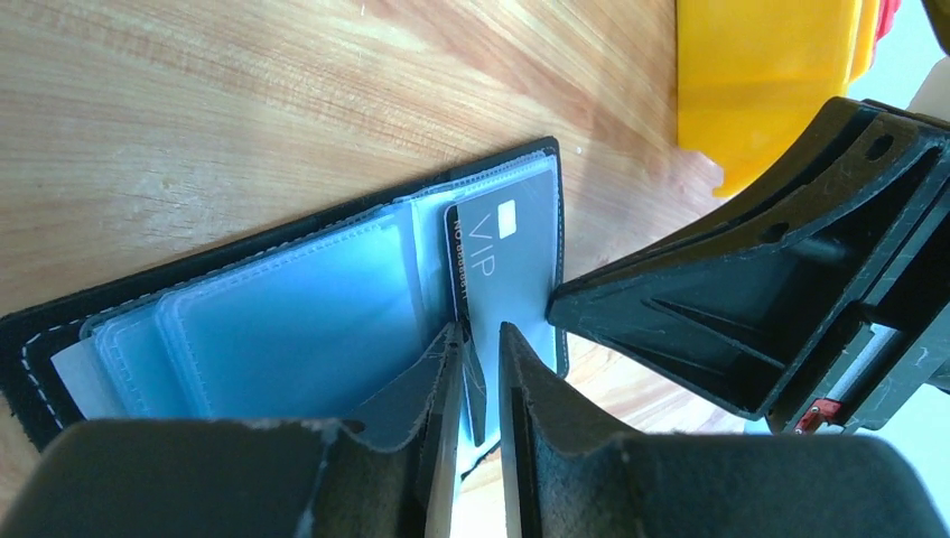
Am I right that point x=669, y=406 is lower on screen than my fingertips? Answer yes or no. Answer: Yes.
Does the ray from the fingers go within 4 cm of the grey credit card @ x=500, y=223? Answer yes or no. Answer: Yes
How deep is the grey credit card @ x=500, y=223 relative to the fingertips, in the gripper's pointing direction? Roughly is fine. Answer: Roughly 1 in ahead of the tips.
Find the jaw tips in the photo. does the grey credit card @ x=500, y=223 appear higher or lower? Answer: In the photo, the grey credit card @ x=500, y=223 appears higher than the jaw tips.
